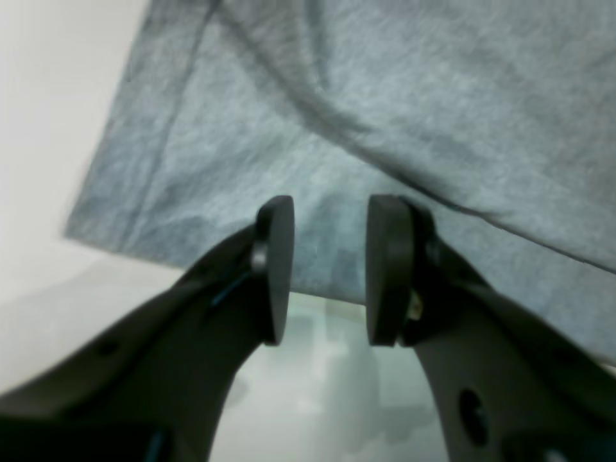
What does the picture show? A black two-fingered gripper is over a creased grey cloth lying on a pale surface.
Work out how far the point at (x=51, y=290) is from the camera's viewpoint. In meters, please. Along the camera's viewing axis, the point at (x=51, y=290) is 0.149 meters out.
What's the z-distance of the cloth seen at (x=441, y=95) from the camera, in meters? Along the camera's viewing axis, the cloth seen at (x=441, y=95) is 0.215 meters out.
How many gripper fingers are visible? There are two gripper fingers.
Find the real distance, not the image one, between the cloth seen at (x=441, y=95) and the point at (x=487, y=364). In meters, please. The segment joining the cloth seen at (x=441, y=95) and the point at (x=487, y=364) has a length of 0.193 meters.
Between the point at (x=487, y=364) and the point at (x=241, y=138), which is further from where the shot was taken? Ranking the point at (x=241, y=138) and the point at (x=487, y=364) by depth, the farther comes out as the point at (x=241, y=138).
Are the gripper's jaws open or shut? Open
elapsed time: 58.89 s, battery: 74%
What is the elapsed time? 58.89 s
